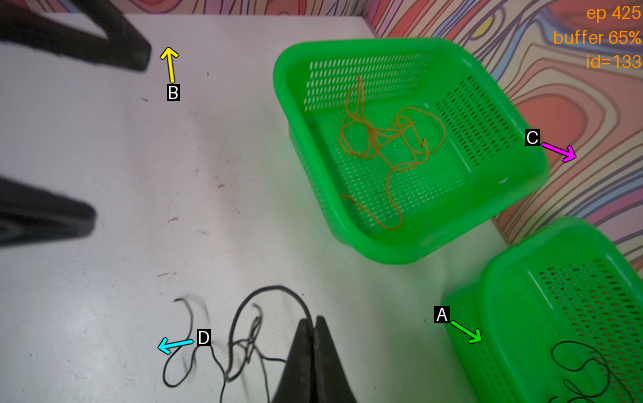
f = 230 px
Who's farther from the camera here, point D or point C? Point C
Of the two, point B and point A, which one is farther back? Point B
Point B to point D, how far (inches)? 14.7 inches
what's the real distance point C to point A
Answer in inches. 11.5 inches
